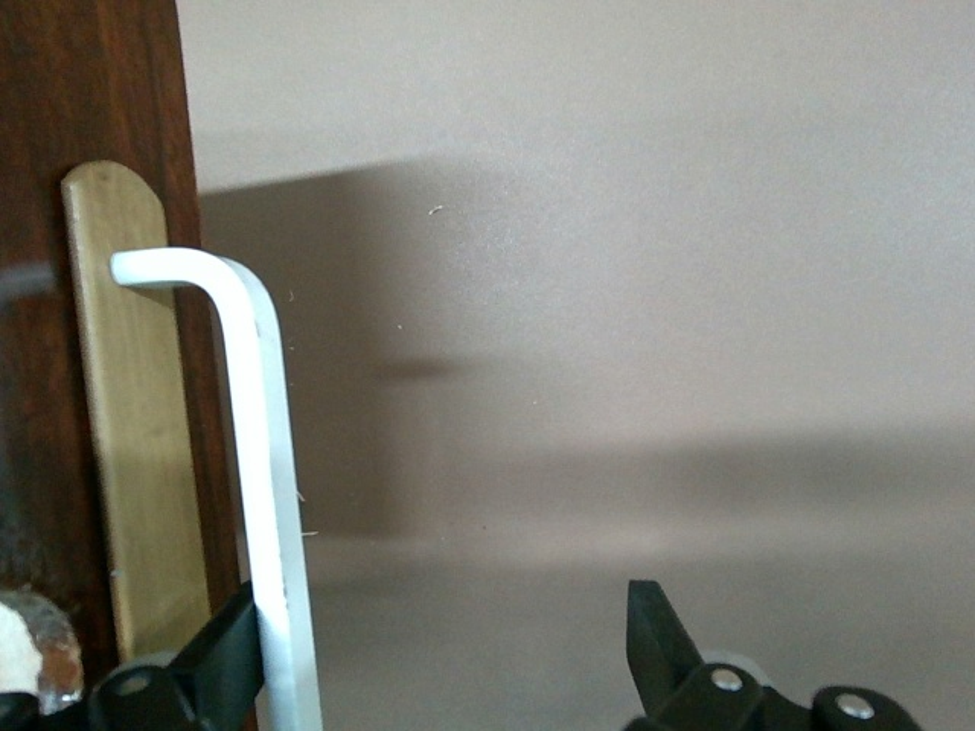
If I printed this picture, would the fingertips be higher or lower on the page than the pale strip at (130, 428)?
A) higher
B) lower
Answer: B
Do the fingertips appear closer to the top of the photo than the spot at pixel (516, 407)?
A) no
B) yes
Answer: A
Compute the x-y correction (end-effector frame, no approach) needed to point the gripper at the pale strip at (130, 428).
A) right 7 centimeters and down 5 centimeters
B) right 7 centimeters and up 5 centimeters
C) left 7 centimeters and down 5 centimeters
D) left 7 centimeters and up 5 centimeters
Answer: D
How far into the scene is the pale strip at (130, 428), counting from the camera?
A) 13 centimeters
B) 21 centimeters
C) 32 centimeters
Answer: A
